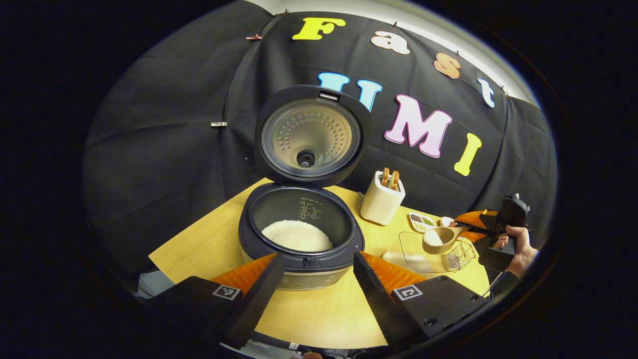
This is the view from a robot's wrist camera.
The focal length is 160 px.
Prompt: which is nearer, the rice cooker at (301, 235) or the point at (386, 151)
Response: The rice cooker at (301, 235) is closer to the camera.

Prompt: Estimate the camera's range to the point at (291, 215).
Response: It's 40.7 centimeters away.

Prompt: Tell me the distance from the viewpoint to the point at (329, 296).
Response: That's 26.2 centimeters.

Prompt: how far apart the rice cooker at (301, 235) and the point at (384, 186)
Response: They're about 36.8 centimeters apart.

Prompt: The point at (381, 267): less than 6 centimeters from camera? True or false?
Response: False.

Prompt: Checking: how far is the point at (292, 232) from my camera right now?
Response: Somewhere near 36.5 centimeters.

